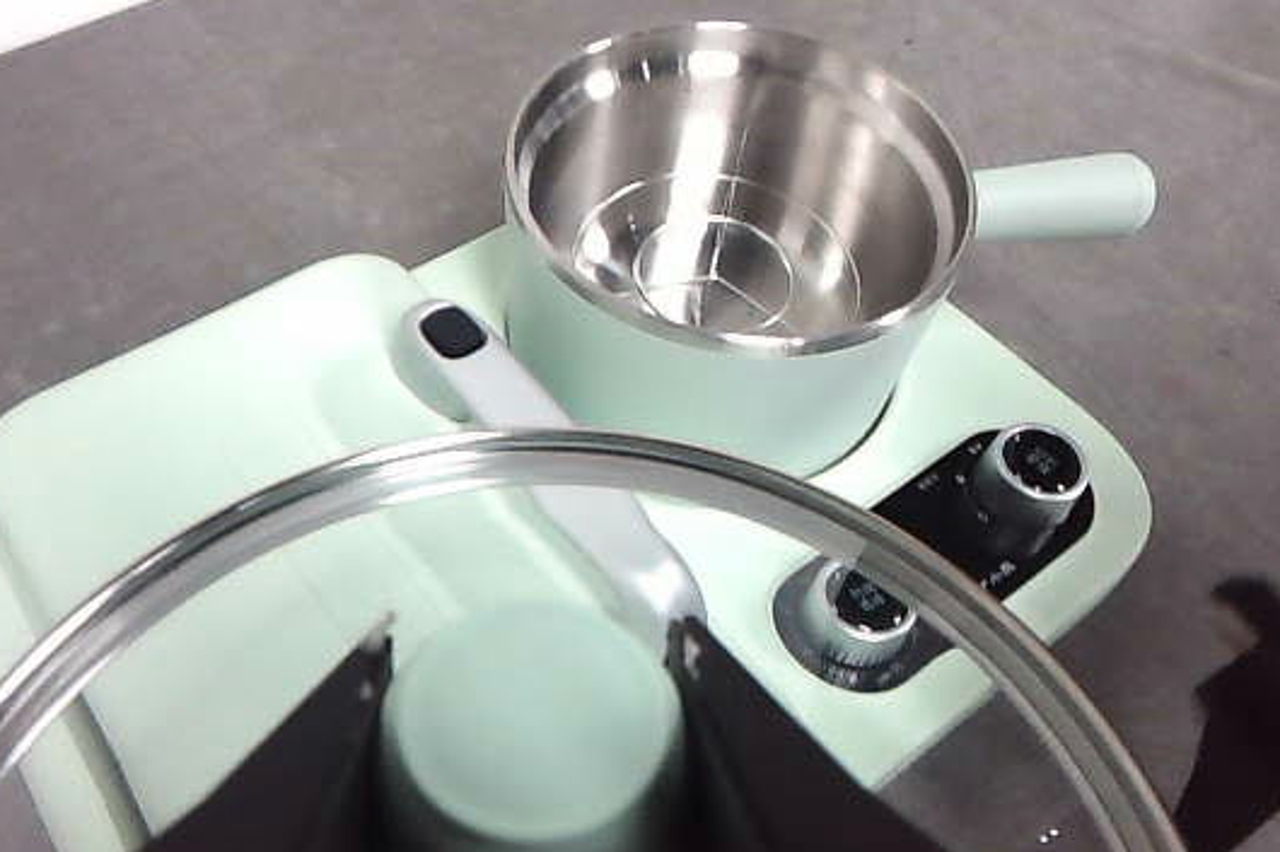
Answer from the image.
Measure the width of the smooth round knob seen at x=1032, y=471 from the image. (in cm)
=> Best guess: 4.1 cm.
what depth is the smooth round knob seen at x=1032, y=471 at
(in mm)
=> It's roughly 382 mm from the lens.
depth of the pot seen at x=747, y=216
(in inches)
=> Estimated at 17.3 in.
